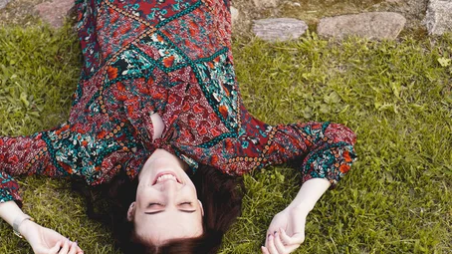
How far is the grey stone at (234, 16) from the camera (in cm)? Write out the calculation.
Opposite edges: (232, 6), (233, 24)
True span ≈ 16.4 cm
Span in the image = √((233 − 232)² + (24 − 6)²) = 18 px
Focal length ≈ 530 px
Distance from the camera = focal length × true span ÷ span in the image = 530 × 16.4 ÷ 18 = 482.9 cm
